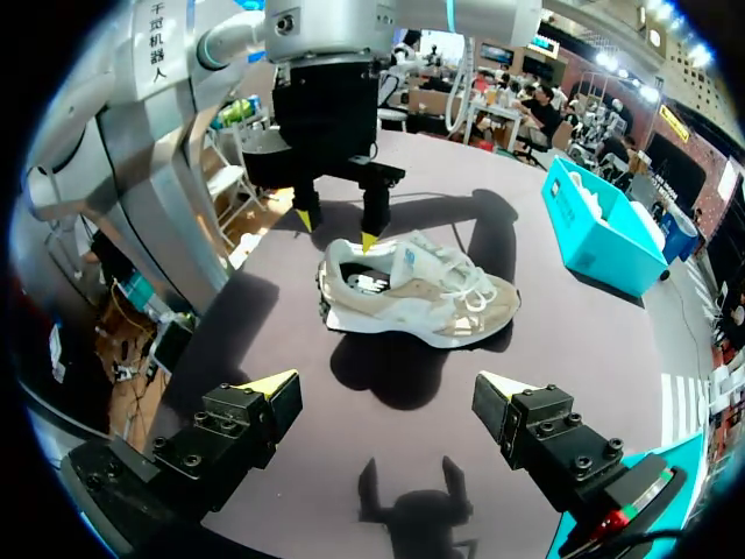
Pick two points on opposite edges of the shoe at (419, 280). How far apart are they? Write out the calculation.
Actual size ≈ 12.1 cm
Endpoints: (411, 333), (427, 239)
Size in the image = √((427 - 411)² + (333 - 239)²) = 95 px
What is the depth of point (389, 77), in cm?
229.1
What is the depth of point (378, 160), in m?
0.684
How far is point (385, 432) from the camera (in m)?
0.263
